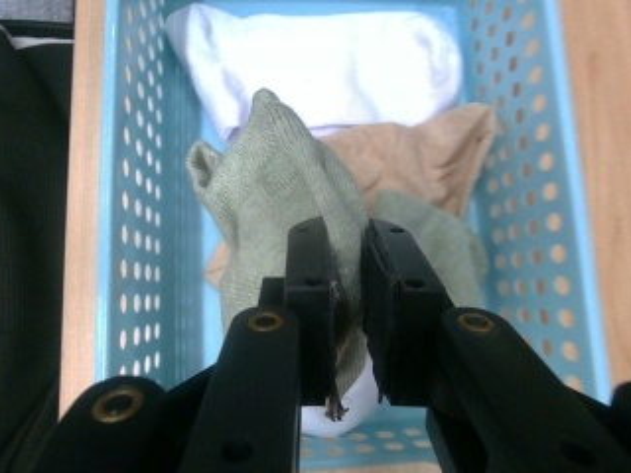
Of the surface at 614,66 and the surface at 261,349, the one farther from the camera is the surface at 614,66.
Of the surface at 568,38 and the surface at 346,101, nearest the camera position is the surface at 346,101.
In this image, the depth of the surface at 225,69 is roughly 25.6 cm.
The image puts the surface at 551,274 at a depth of 21.0 cm.
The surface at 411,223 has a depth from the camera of 22.8 cm.
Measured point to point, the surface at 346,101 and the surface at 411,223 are 9.0 cm apart.
